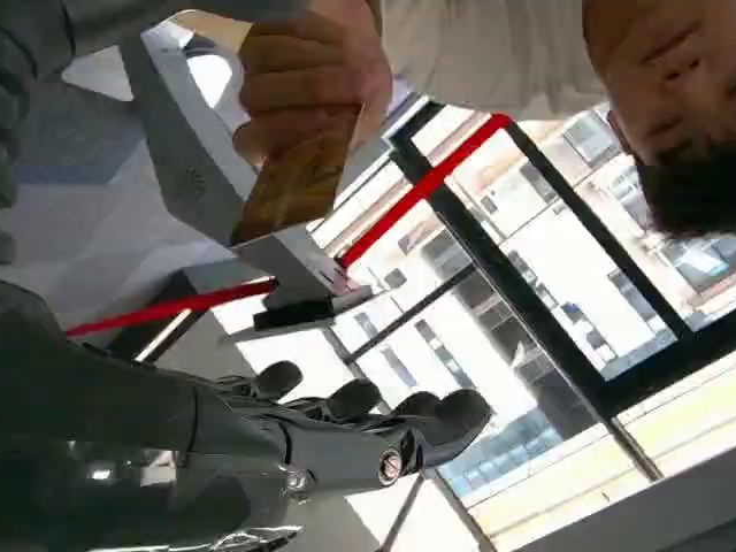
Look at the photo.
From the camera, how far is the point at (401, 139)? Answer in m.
4.128 m
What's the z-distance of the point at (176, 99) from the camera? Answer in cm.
136.7 cm
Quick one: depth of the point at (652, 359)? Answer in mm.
3099 mm
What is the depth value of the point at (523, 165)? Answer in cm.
362.2 cm
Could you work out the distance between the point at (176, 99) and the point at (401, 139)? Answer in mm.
2945 mm
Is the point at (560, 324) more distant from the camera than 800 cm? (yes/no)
no
